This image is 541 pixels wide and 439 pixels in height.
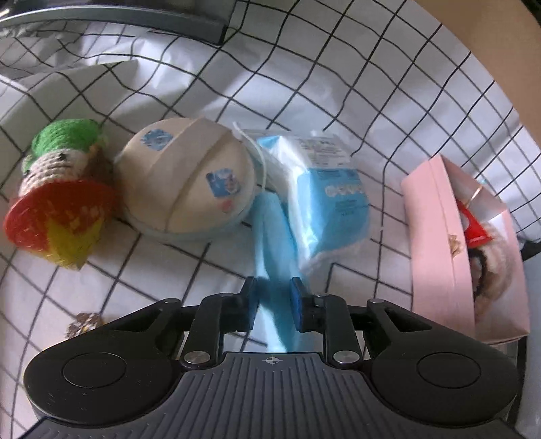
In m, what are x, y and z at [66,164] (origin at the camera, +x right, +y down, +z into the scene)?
(-0.108, -0.031, 0.096)

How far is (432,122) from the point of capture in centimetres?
23.1

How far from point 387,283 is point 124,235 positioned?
0.693 ft

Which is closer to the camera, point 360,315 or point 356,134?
point 360,315

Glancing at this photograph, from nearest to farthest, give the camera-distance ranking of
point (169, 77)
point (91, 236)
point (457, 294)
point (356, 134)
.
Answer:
point (91, 236) < point (457, 294) < point (169, 77) < point (356, 134)

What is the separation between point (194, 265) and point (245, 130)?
0.121m

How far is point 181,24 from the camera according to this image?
130 mm

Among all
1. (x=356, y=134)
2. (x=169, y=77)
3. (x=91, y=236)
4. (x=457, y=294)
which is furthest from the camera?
(x=356, y=134)

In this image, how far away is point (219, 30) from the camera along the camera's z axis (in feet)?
0.435

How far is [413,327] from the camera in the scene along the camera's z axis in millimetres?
71

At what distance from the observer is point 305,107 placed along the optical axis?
0.218 m

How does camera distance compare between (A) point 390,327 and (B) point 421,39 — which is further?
(B) point 421,39

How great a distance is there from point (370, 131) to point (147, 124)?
0.728ft

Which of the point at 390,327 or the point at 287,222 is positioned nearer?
the point at 390,327

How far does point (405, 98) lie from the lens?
0.223 m

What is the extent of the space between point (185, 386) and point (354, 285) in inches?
6.55

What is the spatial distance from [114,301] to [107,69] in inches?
8.35

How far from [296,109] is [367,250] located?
14.4 cm

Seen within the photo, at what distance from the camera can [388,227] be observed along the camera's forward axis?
231 mm

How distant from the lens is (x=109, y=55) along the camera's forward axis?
0.183 m

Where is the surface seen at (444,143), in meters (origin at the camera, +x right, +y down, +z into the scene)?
(0.207, -0.096, 0.241)

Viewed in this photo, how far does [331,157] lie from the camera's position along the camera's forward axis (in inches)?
7.15

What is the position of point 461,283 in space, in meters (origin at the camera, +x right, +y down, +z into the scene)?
(0.151, 0.048, 0.157)
